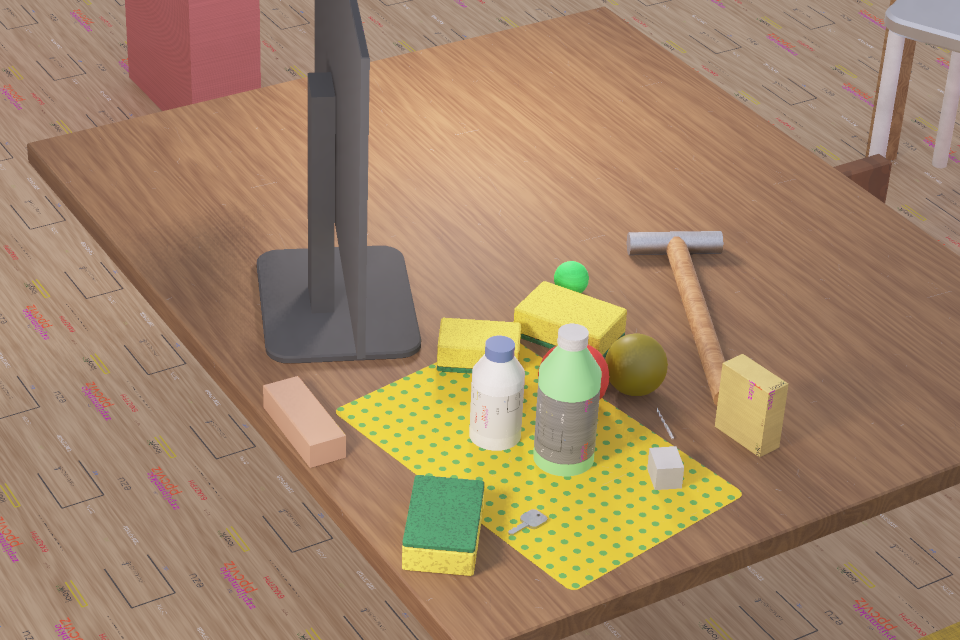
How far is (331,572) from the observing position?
10.045ft

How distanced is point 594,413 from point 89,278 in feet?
5.460

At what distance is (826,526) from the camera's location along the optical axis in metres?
2.191

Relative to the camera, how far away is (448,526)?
82.15 inches

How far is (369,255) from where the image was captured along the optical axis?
252.9cm

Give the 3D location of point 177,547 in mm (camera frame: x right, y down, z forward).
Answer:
(-427, 321, 3092)

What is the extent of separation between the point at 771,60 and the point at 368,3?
0.845 metres

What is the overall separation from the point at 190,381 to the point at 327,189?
114.9 centimetres

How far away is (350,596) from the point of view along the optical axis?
3.021 metres

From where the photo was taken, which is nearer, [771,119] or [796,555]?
[796,555]

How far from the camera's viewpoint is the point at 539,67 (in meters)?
2.959

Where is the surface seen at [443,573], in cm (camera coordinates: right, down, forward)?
(-3.5, 24.1, 208.2)

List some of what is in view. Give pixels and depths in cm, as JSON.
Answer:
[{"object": "block", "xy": [304, 421], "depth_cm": 222.4}, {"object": "box", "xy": [751, 405], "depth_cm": 223.7}]

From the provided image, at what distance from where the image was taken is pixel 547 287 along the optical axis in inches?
96.03

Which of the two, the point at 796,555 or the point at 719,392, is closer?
the point at 719,392

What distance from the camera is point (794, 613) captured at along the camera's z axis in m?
3.031

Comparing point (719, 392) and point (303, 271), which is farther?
point (303, 271)

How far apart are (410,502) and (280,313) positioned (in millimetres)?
389
